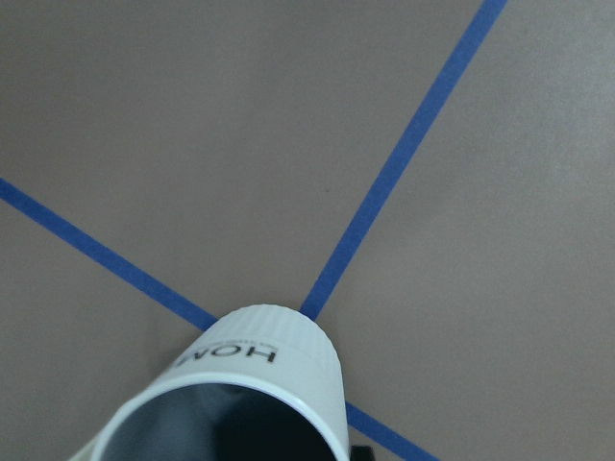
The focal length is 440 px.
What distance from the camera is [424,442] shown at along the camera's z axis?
0.750 ft

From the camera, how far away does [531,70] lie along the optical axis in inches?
8.64

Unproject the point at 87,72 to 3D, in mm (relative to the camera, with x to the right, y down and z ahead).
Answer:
(-118, -84, 238)

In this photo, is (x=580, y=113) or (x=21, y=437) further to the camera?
(x=21, y=437)

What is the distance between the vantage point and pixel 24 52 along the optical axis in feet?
0.790

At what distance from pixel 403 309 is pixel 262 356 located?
10.6 centimetres

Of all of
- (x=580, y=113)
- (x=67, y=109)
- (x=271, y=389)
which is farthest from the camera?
(x=67, y=109)

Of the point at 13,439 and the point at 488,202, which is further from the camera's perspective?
the point at 13,439

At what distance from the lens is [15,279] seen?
0.801ft

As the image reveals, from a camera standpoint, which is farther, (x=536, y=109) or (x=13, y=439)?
(x=13, y=439)

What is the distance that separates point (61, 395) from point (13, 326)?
4.7cm

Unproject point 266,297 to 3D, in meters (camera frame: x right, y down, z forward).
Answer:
(-0.022, 0.036, 0.233)

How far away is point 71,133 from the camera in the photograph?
9.43 inches

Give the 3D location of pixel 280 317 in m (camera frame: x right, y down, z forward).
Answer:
(-0.012, 0.038, 0.192)

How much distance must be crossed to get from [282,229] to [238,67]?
3.43 inches

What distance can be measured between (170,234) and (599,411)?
23.6 centimetres

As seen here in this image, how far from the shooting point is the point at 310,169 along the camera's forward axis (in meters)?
0.230

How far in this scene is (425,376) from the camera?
0.228 meters

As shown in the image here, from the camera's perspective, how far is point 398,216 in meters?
0.227

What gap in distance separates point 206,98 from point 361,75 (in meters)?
0.082

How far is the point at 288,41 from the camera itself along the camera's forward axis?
22.9 centimetres

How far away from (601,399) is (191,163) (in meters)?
0.240

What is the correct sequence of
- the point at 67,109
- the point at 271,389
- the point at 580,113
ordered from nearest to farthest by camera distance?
the point at 271,389, the point at 580,113, the point at 67,109
